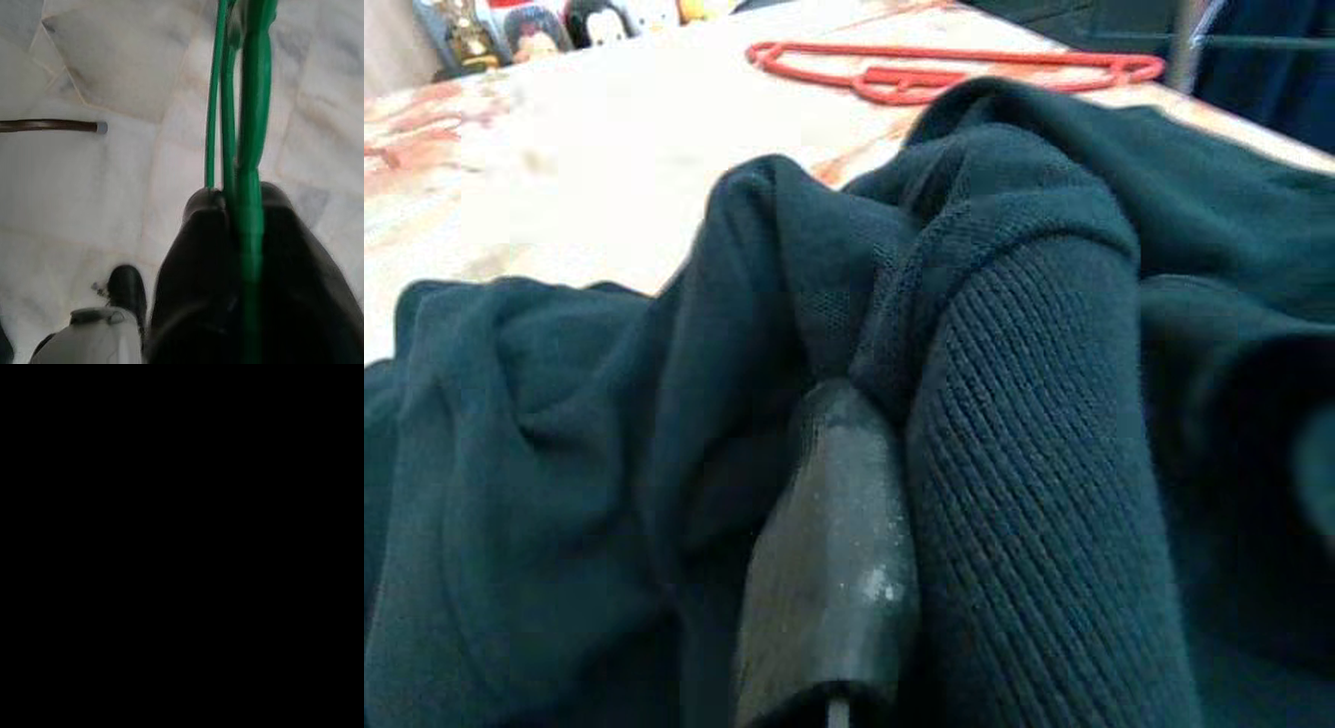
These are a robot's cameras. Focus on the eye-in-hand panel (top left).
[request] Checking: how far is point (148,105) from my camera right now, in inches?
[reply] 26 in.
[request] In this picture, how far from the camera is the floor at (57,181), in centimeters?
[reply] Somewhere near 62 cm.
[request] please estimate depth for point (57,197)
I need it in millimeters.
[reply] The camera is 621 mm from point (57,197).
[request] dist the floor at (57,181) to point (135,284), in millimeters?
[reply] 260 mm
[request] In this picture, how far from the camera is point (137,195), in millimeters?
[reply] Somewhere near 639 mm.
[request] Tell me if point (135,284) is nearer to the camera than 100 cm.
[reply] yep
